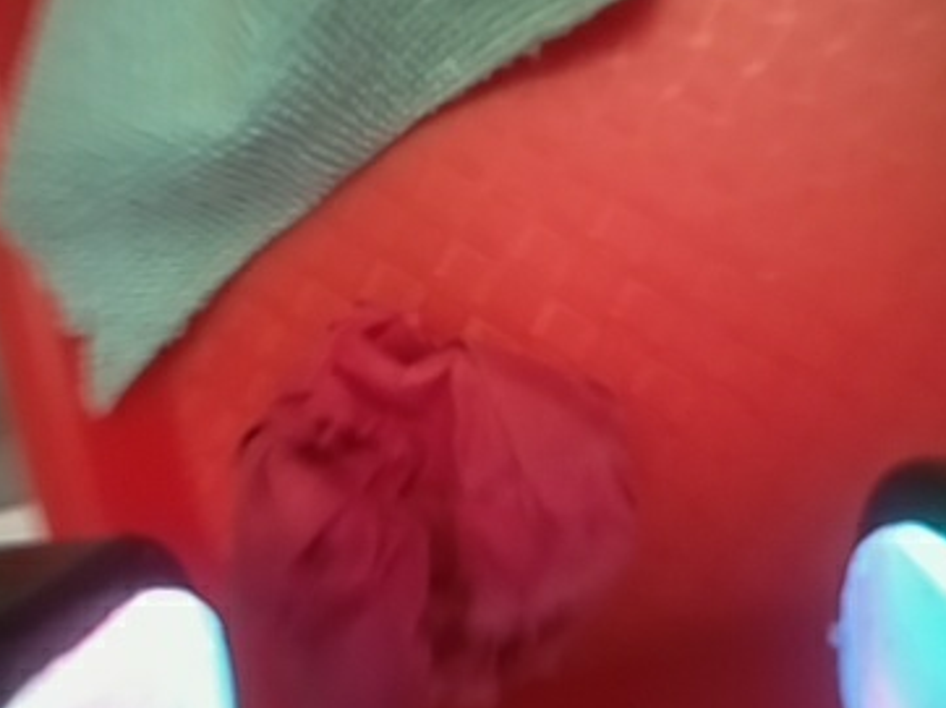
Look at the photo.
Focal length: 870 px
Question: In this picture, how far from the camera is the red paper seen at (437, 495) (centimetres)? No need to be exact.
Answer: 10

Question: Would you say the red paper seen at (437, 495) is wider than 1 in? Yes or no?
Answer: yes

